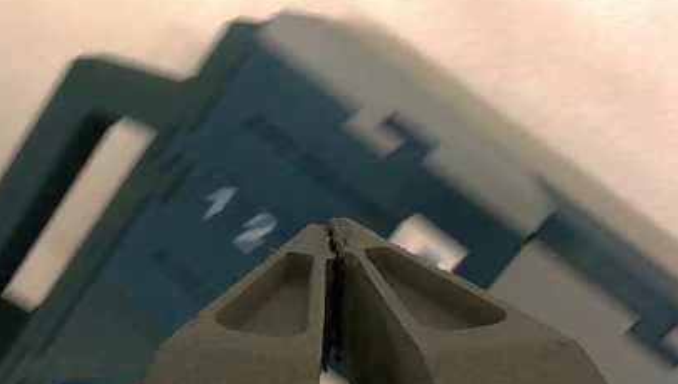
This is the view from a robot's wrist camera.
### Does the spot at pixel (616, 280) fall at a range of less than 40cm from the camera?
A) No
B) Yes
B

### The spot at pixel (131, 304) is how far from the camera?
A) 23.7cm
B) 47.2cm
A

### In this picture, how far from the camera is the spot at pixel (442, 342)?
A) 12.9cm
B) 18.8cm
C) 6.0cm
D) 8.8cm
D

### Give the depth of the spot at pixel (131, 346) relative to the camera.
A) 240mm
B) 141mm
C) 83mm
A

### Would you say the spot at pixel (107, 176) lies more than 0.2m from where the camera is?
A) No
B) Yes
B

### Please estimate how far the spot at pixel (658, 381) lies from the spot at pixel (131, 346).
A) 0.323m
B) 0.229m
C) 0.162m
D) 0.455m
C

